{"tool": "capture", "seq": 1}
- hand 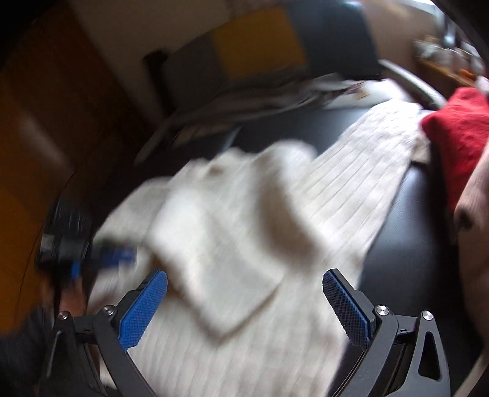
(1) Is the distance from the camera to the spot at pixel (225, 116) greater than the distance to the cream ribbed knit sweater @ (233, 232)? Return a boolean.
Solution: True
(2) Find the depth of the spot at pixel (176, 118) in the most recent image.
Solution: Depth: 0.879 meters.
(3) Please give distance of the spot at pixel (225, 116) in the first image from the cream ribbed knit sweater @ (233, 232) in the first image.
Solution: It's about 0.627 meters.
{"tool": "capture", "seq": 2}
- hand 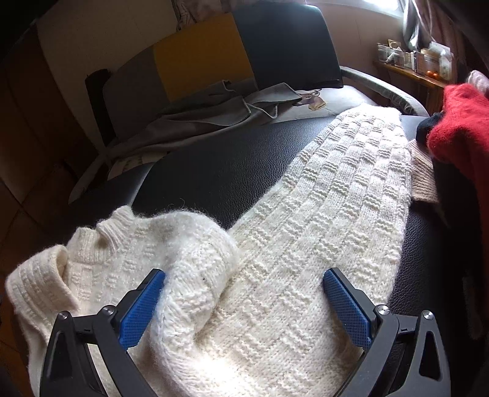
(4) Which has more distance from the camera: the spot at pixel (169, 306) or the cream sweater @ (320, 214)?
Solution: The cream sweater @ (320, 214) is the farther one.
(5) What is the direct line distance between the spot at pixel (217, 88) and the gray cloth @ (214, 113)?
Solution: My estimate is 0.103 meters.
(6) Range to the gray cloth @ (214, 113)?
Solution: Looks like 0.566 meters.
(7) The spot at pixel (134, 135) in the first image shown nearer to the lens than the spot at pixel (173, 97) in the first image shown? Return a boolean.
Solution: False
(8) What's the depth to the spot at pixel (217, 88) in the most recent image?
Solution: The depth is 0.555 meters.
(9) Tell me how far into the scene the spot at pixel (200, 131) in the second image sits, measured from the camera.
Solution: It's 0.520 meters away.
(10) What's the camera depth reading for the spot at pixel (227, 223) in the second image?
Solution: The spot at pixel (227, 223) in the second image sits about 0.170 meters away.
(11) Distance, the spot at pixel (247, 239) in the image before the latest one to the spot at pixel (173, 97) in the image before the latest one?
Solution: Close to 1.142 meters.
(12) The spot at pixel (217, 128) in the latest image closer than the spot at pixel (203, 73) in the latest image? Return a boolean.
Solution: True
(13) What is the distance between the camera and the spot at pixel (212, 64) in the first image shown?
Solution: About 0.724 meters.
